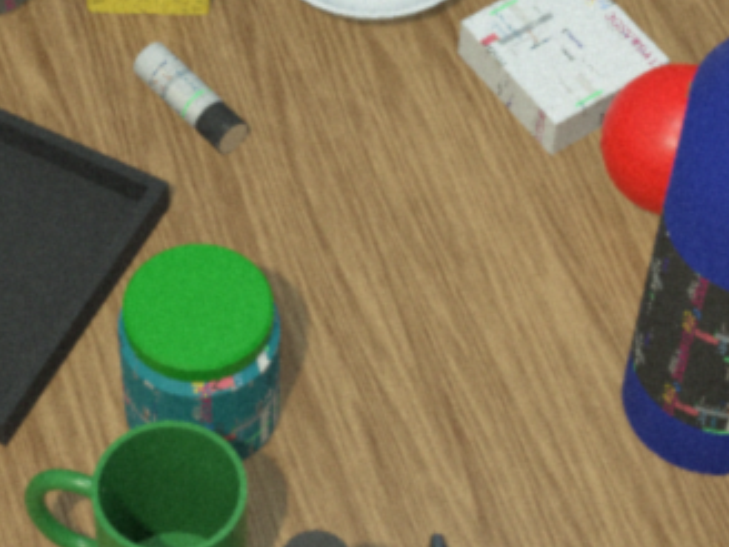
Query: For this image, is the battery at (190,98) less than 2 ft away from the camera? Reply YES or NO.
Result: NO
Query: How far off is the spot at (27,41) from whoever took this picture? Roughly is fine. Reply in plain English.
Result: The spot at (27,41) sits about 4 ft away.
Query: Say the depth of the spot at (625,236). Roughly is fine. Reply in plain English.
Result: Roughly 4 ft from the viewpoint.
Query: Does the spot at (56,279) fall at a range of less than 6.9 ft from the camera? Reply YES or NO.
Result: YES
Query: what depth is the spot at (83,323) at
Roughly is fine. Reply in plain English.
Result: It's about 4 ft away.
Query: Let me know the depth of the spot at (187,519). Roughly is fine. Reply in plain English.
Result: The camera is 4 ft from the spot at (187,519).
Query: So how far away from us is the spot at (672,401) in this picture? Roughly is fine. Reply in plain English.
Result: It's roughly 4 ft from the lens.
